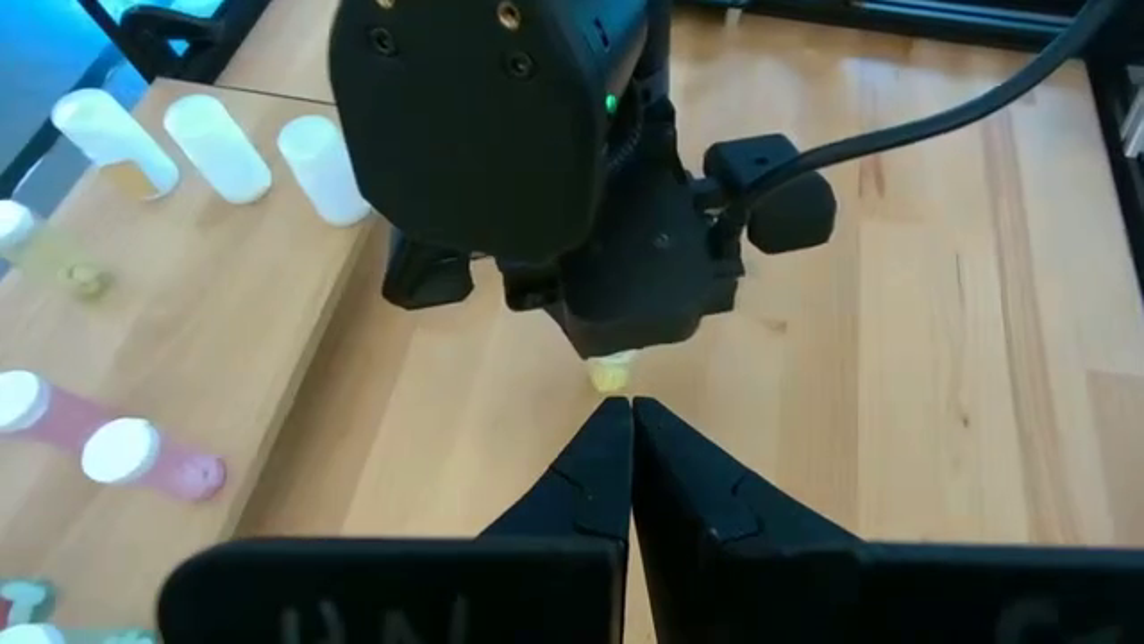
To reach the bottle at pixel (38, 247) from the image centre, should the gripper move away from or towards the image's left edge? towards
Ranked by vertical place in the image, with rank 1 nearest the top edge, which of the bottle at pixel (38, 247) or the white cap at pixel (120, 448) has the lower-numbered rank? the bottle
